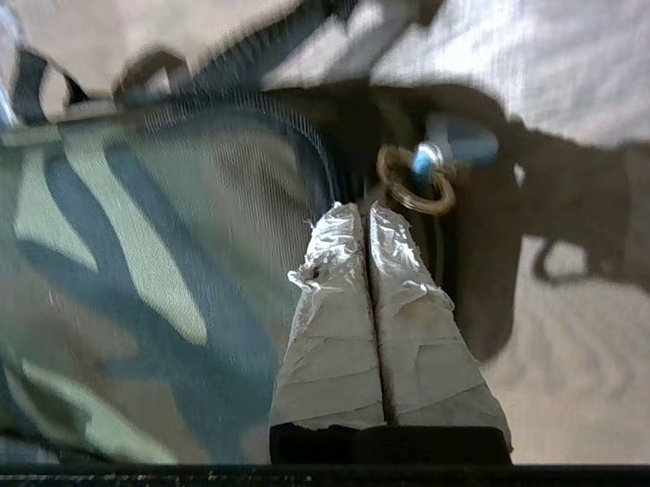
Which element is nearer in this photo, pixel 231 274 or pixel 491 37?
pixel 231 274

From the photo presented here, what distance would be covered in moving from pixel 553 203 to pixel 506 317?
0.256 feet

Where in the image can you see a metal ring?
(417, 181)

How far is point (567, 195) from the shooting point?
0.798 feet

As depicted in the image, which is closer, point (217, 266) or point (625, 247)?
point (217, 266)

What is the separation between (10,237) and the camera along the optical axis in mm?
198

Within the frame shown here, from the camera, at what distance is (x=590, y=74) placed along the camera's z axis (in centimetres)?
22.3

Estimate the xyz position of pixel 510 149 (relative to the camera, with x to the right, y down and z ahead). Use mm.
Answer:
(106, -54, 251)

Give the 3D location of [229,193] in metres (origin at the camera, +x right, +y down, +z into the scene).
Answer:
(-0.030, -0.016, 0.139)

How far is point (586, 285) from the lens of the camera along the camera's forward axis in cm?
25.0

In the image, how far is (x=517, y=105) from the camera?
242 millimetres

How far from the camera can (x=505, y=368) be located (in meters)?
0.286

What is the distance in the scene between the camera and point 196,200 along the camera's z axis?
0.145 meters

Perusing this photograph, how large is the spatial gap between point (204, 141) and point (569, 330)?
23.8cm

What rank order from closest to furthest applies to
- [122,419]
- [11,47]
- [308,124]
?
[308,124], [122,419], [11,47]

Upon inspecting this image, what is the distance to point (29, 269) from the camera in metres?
0.201

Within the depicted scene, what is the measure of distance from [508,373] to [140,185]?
0.252 m
